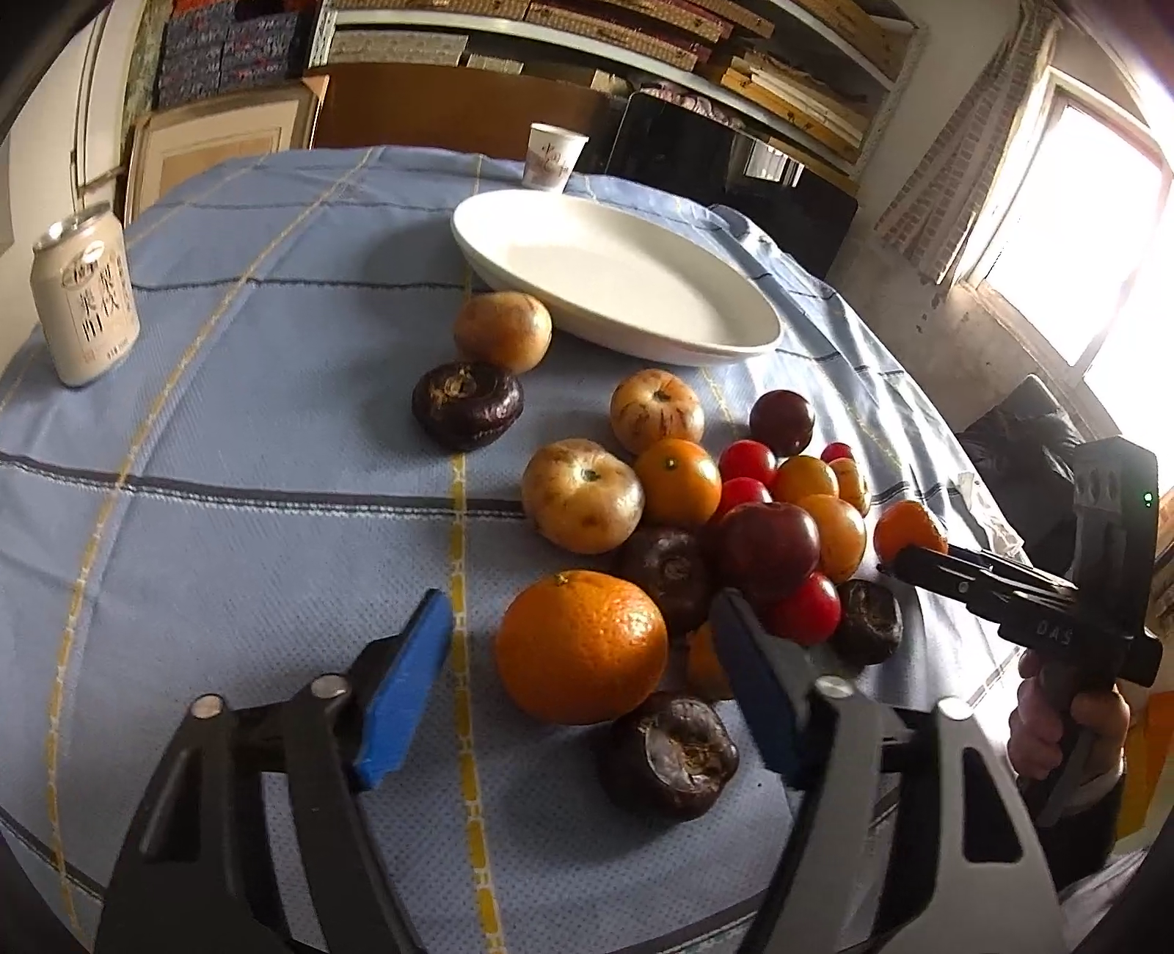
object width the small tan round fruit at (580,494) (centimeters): 4
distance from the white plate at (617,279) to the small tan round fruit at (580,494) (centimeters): 25
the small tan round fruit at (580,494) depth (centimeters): 15
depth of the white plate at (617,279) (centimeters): 34
